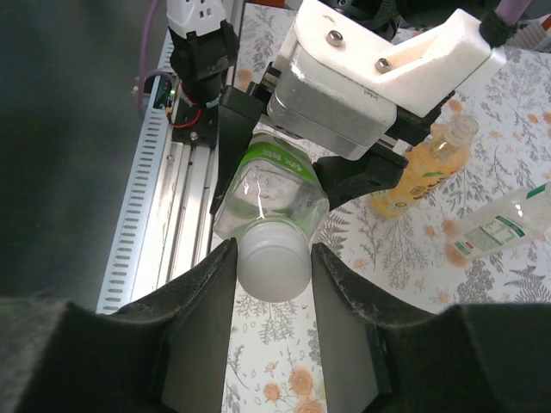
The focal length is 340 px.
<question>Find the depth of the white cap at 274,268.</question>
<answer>13.9 centimeters</answer>
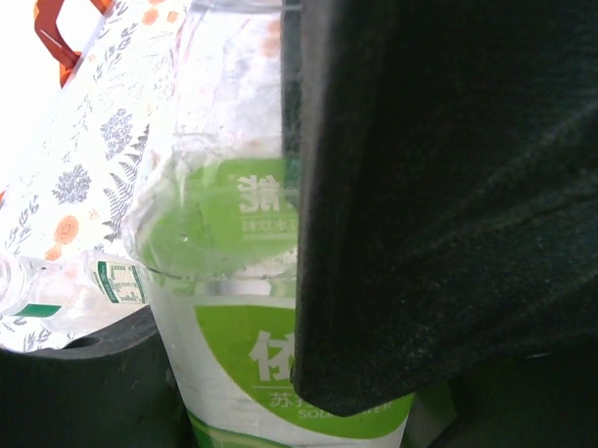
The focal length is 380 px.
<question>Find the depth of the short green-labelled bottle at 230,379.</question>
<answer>7.1 centimeters</answer>
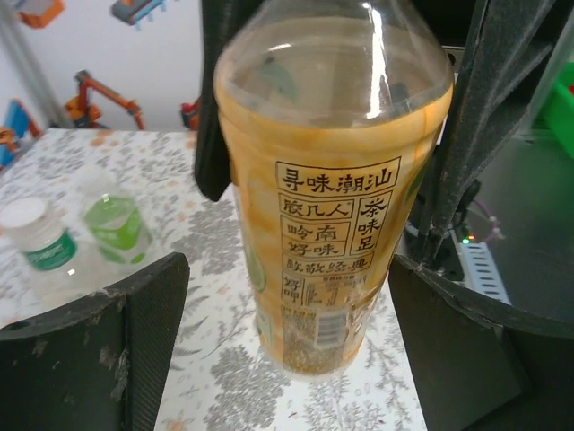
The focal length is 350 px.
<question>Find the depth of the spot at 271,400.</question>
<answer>37.4 centimeters</answer>
